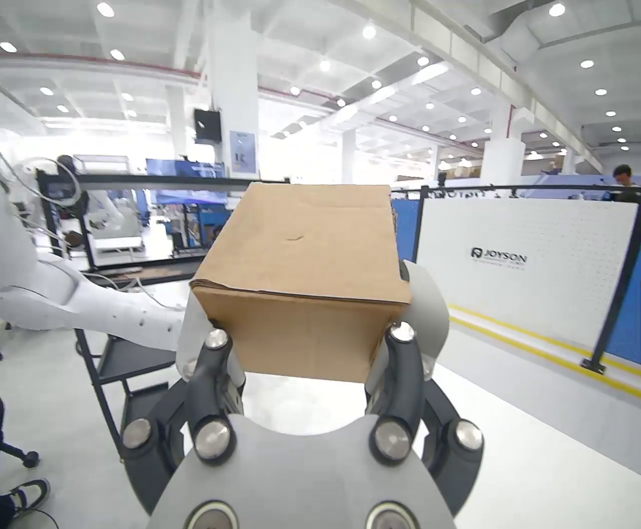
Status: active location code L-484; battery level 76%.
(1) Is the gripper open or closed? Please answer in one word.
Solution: Open
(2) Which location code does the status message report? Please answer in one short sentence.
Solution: The reported location code is L-484.
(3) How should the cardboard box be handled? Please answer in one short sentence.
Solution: Support it evenly from both sides and avoid squeezing hard enough to crush the cardboard.
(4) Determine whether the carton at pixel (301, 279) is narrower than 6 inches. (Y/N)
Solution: Y
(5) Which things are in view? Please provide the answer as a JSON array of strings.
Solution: ["cardboard box", "robot gripper", "white robot arm", "black metal cart", "white partition panel", "ceiling lights", "pillars", "person"]
